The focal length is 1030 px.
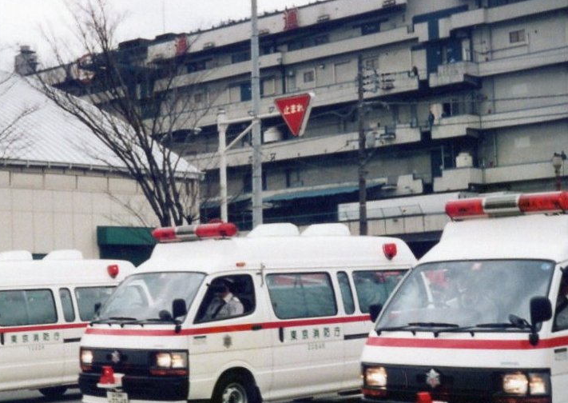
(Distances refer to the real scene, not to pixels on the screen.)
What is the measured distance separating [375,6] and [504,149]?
37.5 ft

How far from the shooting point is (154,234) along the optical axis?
46.2 feet

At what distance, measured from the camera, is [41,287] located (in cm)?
1752

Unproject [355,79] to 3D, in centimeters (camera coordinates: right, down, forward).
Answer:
(409, -693, 5890)

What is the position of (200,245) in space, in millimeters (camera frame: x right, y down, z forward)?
(-1118, 591, 13724)

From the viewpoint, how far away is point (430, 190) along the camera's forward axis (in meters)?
56.3

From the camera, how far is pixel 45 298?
1756cm

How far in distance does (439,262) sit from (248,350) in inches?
164

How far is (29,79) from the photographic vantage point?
36273 mm

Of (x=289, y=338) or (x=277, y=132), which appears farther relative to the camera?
(x=277, y=132)

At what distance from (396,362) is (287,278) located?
5.01m

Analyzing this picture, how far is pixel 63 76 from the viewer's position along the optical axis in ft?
88.3

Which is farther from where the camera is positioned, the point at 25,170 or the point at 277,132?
the point at 277,132

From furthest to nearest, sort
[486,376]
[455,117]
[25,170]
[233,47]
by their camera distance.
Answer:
[233,47] → [455,117] → [25,170] → [486,376]

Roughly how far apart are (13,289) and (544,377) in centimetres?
1096

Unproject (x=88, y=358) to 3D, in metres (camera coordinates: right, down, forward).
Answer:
(-2.53, 2.03, 13.28)

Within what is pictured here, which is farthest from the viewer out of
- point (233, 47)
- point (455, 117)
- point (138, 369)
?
point (233, 47)

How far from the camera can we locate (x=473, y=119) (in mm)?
54358

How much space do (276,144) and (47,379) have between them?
45067mm

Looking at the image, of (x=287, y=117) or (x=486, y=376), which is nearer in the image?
(x=486, y=376)

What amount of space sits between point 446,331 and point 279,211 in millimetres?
53525

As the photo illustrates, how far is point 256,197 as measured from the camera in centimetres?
2395

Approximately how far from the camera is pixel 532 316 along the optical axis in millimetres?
8561
